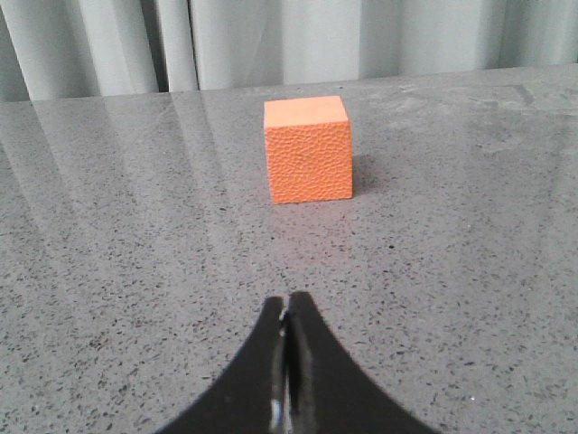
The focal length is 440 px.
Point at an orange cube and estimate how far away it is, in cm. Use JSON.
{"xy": [308, 130], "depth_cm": 29.8}
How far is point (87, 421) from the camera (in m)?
0.180
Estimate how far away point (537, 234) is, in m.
0.268
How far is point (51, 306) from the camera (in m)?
0.245
